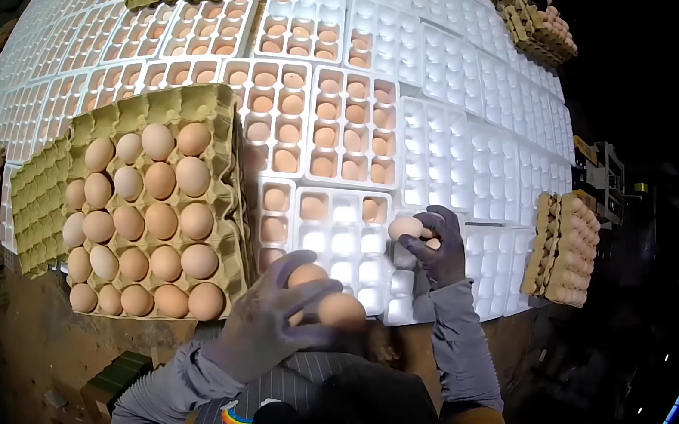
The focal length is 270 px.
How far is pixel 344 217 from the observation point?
1.725 ft

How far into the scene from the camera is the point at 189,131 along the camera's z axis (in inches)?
10.32

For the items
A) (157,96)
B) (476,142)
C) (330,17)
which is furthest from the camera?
(476,142)

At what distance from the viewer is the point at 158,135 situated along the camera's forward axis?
0.25 meters

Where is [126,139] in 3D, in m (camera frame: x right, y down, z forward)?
(-0.268, -0.091, 0.245)

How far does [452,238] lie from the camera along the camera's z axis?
0.36m

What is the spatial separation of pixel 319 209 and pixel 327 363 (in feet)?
0.96

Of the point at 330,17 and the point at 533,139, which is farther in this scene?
the point at 533,139

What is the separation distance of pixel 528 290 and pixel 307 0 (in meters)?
0.94

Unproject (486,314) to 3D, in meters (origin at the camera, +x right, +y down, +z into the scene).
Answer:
(0.378, 0.263, 0.564)

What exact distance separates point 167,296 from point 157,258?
46 millimetres

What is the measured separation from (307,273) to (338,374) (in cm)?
11.9

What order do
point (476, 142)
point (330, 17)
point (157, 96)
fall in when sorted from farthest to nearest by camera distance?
point (476, 142), point (330, 17), point (157, 96)

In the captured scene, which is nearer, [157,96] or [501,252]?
[157,96]

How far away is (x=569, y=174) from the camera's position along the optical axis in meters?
0.66

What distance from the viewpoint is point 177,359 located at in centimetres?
20.9

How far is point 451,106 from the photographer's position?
54.8 cm

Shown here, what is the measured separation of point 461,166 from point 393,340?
1114 mm

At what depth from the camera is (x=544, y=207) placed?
0.60 m

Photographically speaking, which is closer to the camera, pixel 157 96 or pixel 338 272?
pixel 157 96

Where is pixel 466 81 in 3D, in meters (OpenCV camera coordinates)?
(0.335, -0.335, 0.567)

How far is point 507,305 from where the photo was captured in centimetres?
58.6

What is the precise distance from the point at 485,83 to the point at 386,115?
1.111ft
